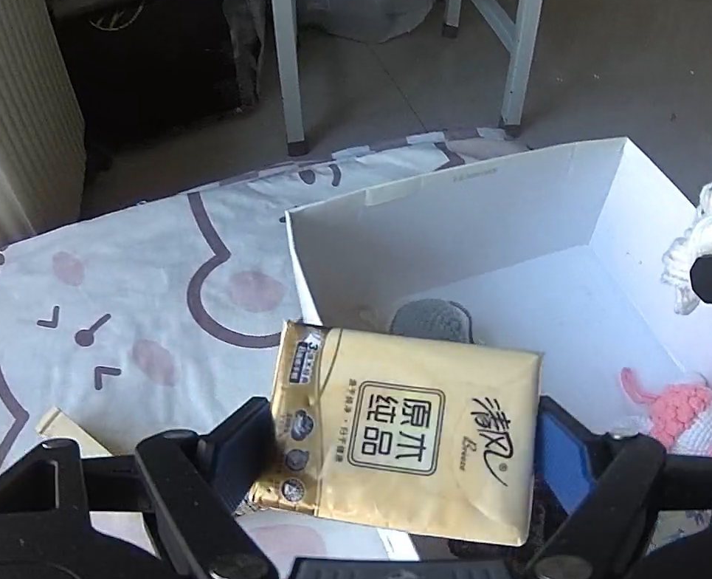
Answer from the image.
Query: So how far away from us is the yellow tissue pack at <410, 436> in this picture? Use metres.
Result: approx. 0.129 m
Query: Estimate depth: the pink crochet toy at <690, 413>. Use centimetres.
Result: approx. 30.1 cm
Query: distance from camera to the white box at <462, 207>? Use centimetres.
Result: approx. 37.5 cm
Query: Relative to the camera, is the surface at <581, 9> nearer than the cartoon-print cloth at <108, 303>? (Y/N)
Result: N
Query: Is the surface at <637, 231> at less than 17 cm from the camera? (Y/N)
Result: N
